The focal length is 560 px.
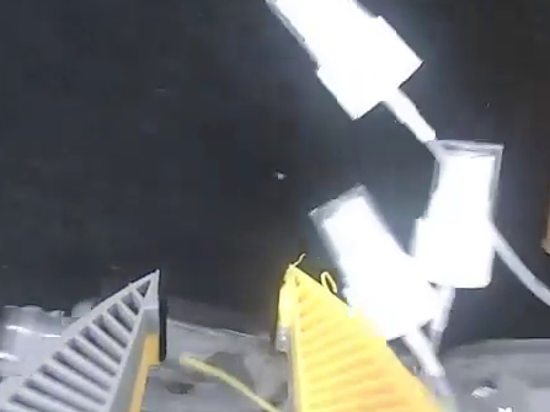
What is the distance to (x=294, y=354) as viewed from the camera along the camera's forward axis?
10.9 centimetres

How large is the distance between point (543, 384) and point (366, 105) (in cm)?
10.4

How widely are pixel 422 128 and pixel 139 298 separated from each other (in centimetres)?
10.3

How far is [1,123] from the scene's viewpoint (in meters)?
0.148

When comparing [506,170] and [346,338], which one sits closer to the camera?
[346,338]

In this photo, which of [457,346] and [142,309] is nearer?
[142,309]

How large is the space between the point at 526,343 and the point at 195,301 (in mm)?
110

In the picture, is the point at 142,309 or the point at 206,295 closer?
the point at 142,309

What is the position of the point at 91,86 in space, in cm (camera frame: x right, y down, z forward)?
(-5.1, -3.3, 15.1)

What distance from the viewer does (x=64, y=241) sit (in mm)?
156

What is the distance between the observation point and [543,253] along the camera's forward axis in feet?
0.625

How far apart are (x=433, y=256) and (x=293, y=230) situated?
0.044 meters

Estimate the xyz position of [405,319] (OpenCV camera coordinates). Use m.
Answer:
(0.039, 0.035, 0.175)

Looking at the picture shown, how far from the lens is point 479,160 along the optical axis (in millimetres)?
174

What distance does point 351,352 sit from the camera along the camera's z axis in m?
0.108

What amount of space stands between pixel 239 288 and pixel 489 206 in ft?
0.265

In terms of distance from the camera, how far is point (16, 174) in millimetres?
151

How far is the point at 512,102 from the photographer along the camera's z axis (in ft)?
0.589

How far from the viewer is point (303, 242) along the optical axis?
0.567 ft

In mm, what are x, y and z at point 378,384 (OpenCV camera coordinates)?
(18, 31, 99)

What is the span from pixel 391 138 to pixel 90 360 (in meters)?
0.112
